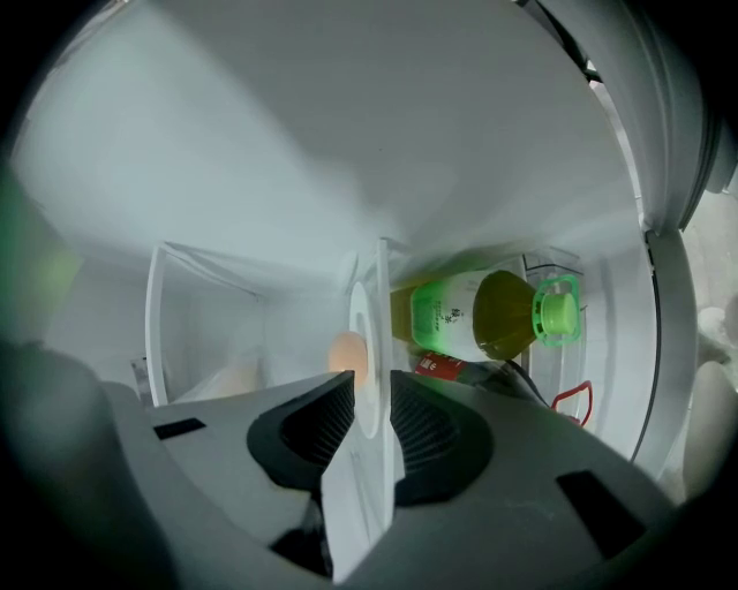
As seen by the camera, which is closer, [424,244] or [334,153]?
[334,153]

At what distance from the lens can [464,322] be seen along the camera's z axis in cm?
13.7

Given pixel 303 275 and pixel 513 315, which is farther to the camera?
pixel 303 275

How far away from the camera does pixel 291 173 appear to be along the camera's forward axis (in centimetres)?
7.0

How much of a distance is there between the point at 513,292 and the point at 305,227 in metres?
0.176

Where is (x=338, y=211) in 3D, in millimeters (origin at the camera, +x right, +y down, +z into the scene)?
(-19, -51, 103)

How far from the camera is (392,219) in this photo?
0.374 feet

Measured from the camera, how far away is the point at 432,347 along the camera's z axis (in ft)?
0.606

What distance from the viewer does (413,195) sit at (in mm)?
90

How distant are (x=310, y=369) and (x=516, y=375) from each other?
1.200 feet

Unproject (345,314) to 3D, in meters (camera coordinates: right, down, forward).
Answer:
(-0.055, 0.051, 0.391)

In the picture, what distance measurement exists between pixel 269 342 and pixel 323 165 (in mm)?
382

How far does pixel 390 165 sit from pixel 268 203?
0.071 metres

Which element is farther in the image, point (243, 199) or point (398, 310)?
point (398, 310)

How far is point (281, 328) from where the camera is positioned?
0.357 m

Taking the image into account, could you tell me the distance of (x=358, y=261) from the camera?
0.615ft

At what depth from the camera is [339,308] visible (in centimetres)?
39.1

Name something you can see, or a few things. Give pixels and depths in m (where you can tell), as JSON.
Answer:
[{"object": "green-capped bottle", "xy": [461, 318], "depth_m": 0.139}, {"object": "egg", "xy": [345, 355]}, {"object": "plate", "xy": [371, 343]}]
